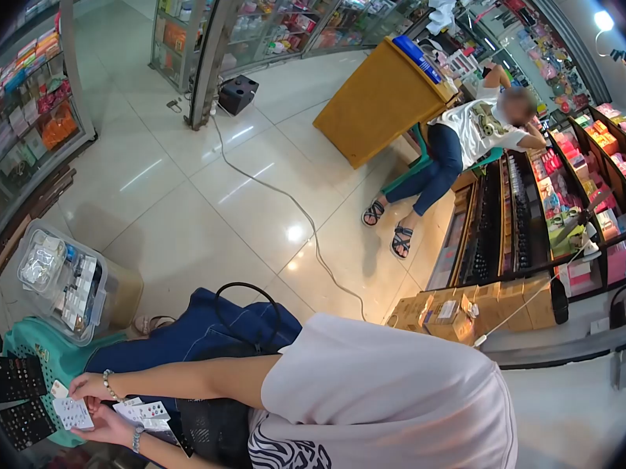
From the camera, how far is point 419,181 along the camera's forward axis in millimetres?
1168

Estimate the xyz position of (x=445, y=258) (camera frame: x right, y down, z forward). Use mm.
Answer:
(950, 169, 1534)

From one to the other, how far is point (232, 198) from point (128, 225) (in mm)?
495

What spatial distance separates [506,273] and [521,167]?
1.552 m

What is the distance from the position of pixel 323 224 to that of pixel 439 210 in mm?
1187

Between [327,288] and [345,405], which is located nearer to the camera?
[345,405]

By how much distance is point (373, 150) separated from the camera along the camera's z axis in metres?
1.324

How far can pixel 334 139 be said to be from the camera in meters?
1.443

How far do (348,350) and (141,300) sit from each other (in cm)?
90.7

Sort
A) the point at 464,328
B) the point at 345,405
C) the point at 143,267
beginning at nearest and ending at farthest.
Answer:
the point at 345,405
the point at 143,267
the point at 464,328

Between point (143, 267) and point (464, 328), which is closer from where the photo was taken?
point (143, 267)

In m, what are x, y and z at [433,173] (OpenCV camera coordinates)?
(0.609, -0.310, 1.079)

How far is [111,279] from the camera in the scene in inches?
19.29

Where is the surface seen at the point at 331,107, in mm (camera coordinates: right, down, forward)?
(107, -733, 1242)

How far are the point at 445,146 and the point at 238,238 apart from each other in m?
1.109

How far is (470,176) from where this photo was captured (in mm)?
1826

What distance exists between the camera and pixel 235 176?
1.053m

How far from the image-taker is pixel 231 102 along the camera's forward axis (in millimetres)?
1067

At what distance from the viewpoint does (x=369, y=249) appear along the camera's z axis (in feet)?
4.372

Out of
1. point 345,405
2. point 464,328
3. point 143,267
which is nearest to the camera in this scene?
point 345,405

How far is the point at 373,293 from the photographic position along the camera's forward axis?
1235 mm

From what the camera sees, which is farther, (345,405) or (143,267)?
(143,267)

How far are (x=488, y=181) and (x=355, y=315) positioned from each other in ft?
6.011
